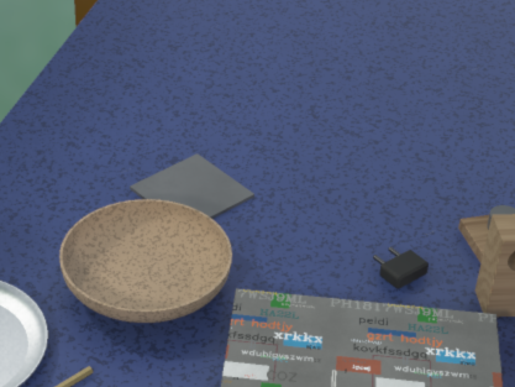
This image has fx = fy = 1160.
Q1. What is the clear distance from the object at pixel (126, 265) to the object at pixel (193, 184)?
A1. Roughly 2cm.

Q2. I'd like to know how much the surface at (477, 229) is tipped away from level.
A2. Roughly 1°.

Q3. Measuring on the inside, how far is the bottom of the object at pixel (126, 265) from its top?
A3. Roughly 3cm.

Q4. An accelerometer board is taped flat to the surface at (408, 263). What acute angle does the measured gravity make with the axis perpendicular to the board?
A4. Roughly 2°.

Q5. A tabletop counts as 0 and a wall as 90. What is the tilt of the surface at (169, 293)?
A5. Roughly 0°.

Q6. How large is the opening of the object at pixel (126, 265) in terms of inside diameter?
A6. Roughly 15cm.

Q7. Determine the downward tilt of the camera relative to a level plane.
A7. Roughly 38°.

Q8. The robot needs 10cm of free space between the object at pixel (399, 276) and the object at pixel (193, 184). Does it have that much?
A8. Yes.

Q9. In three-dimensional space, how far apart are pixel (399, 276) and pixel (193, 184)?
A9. Roughly 23cm.

